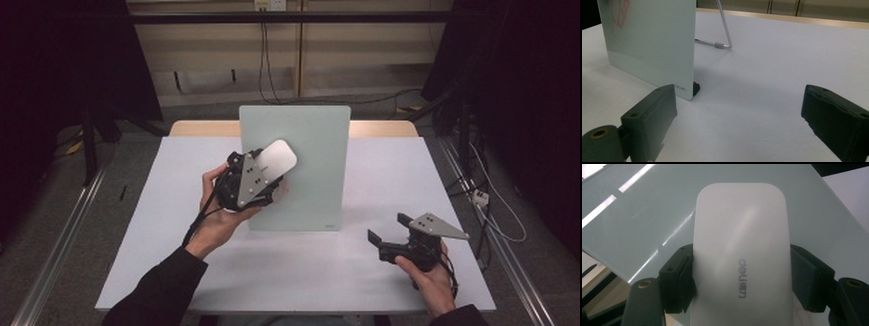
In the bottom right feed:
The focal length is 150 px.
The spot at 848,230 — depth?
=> approx. 18.0 cm
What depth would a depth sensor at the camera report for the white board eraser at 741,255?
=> approx. 8.8 cm
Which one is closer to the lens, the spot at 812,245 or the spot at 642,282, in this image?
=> the spot at 642,282
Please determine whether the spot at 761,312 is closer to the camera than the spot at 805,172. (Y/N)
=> Y
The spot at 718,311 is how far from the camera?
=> approx. 8.3 cm
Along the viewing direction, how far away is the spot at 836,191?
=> approx. 38.1 cm
